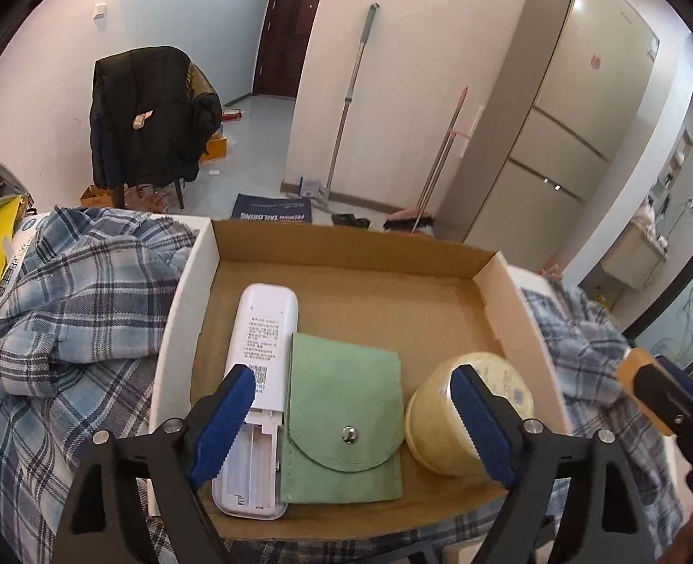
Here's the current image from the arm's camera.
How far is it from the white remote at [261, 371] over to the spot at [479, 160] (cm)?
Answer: about 137.5 centimeters
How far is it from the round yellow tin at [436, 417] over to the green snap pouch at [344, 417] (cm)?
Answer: about 4.8 centimeters
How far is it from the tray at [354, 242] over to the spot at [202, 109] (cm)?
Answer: about 115.1 centimeters
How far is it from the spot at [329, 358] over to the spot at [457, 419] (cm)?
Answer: about 7.8 centimeters
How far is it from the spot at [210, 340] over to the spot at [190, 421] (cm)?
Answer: about 9.9 centimeters
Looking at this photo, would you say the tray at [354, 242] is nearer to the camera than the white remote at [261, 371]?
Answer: no
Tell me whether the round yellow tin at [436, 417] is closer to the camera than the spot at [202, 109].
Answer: yes
